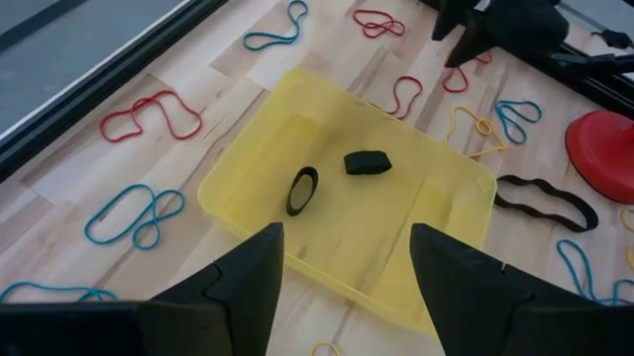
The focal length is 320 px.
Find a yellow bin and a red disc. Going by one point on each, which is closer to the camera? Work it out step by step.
Yellow bin: pixel (315, 124), depth ≈ 39.7 cm
Red disc: pixel (599, 133), depth ≈ 46.2 cm
Depths: 39.7 < 46.2
Closer to the camera: yellow bin
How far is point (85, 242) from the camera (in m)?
0.293
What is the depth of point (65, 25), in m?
1.374
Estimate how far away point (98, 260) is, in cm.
29.0
